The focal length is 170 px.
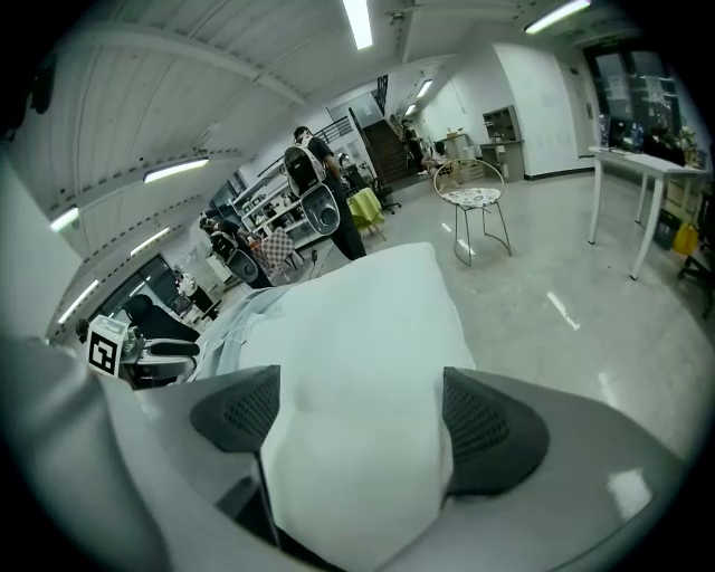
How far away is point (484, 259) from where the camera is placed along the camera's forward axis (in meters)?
1.173

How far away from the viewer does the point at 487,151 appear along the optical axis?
226.3 centimetres

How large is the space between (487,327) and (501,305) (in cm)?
19.2

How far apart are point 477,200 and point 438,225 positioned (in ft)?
3.278

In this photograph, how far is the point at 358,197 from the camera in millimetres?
1822

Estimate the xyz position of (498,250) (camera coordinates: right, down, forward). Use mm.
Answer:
(1214, -298, 1162)

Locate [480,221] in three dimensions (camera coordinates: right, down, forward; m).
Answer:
(1.418, -0.726, 1.584)

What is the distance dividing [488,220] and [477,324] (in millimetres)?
1422

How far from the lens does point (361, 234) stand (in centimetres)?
285.2

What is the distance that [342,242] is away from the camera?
1635 mm

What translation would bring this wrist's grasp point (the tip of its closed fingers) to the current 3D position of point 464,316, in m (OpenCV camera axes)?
(0.675, 0.136, 0.818)

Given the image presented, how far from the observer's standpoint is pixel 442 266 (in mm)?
1353

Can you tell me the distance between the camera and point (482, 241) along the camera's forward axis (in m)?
1.340

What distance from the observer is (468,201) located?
39.34 inches

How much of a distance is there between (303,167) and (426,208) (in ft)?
6.938

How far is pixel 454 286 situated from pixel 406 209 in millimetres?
2294

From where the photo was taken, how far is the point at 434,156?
2690 millimetres

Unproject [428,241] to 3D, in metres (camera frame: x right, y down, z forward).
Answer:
(0.805, -0.486, 1.746)

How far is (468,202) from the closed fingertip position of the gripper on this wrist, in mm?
1351

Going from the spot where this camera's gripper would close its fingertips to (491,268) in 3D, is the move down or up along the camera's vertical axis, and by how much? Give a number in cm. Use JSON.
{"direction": "up", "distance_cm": 18.4}

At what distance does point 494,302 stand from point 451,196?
83.2 cm
